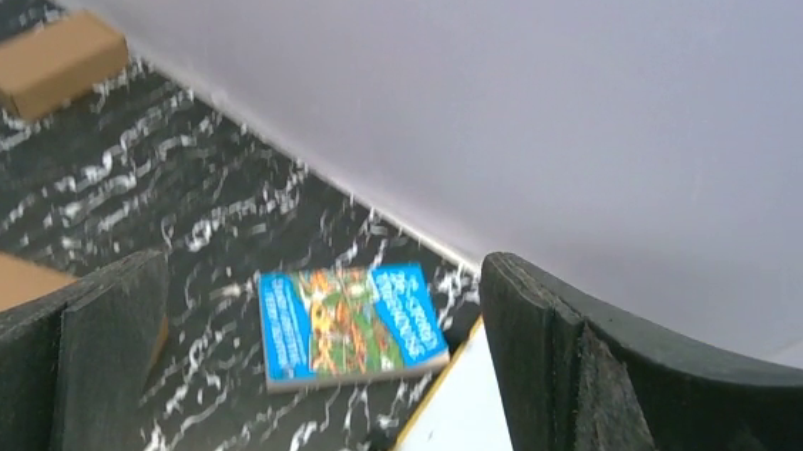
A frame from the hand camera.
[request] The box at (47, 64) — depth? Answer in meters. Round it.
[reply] 0.76 meters or so.
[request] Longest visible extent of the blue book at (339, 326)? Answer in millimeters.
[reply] Somewhere around 196 millimeters.
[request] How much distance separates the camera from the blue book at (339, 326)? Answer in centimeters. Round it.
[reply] About 62 centimeters.
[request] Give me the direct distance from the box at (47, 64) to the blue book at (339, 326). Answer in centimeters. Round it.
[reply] They're about 54 centimeters apart.
